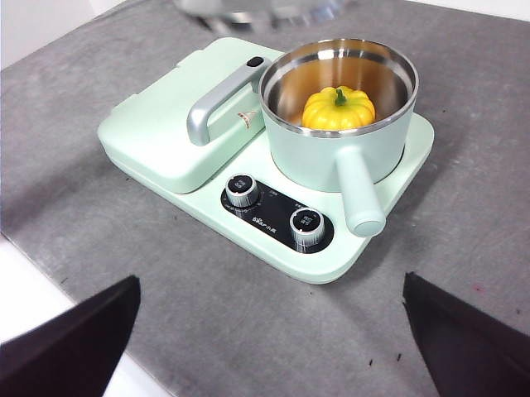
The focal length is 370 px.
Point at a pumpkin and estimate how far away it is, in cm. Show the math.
Location: (339, 108)
Edges: (304, 108), (374, 108)
Size in the image = 374 - 304 = 70 px
Real size ≈ 7.6 cm
Depth = focal length × real size / size in the image = 370 × 7.6 / 70 = 40.2 cm
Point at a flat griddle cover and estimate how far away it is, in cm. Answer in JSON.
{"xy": [174, 123], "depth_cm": 44.6}
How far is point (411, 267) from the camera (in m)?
0.39
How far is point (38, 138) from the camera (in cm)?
61.0
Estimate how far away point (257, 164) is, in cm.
43.7
